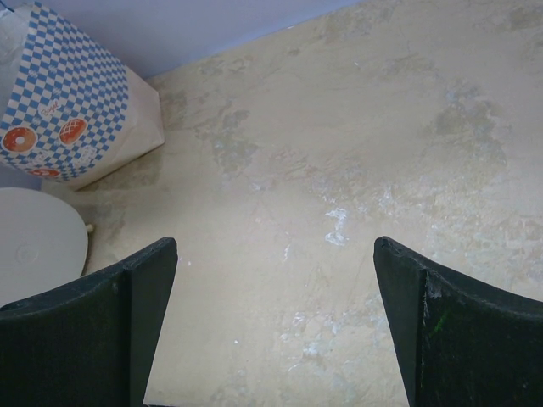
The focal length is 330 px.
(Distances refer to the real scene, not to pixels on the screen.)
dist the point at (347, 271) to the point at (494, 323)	43.3 cm
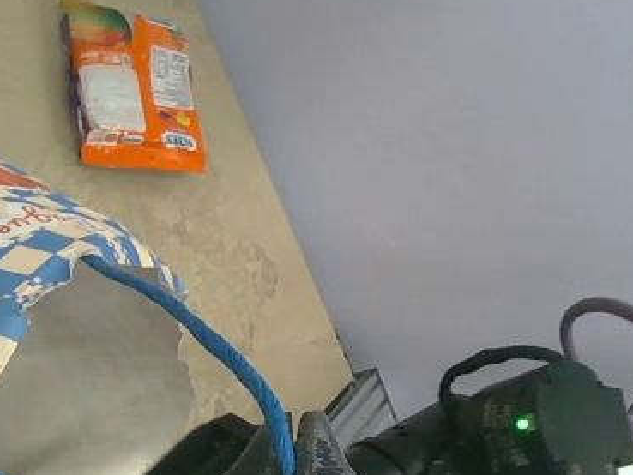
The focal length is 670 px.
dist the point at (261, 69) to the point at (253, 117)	6.6 cm
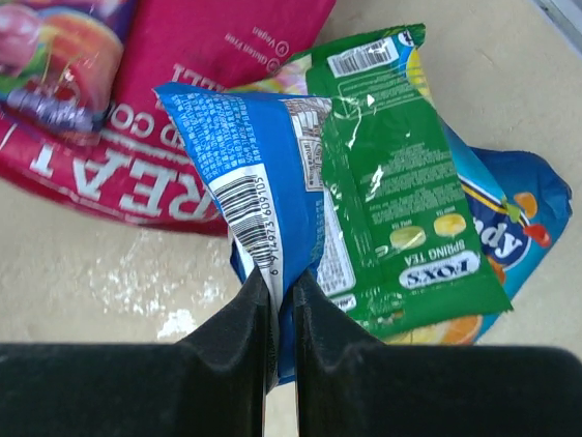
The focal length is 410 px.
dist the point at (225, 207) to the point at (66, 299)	27.5 cm
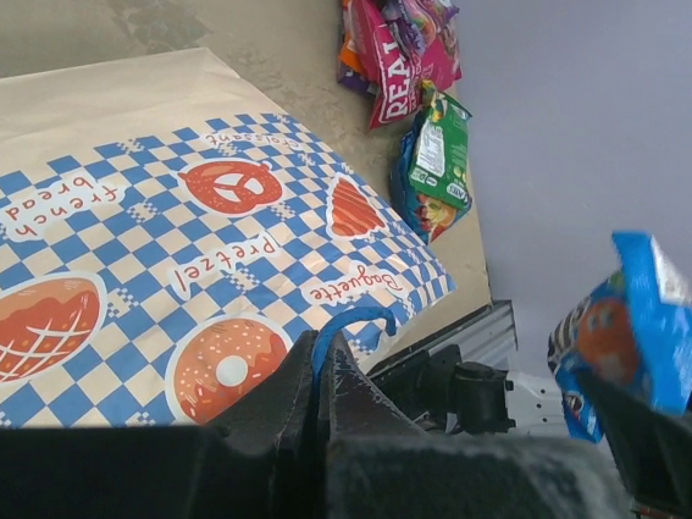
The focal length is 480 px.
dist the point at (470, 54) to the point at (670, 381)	82.6 cm
